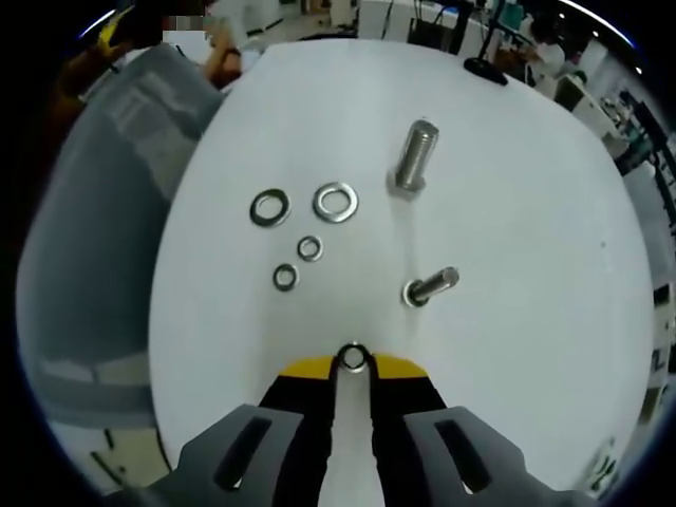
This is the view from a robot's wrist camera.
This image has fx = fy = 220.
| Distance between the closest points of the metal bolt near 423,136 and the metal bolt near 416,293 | 6.9 cm |
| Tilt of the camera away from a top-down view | 19 degrees |
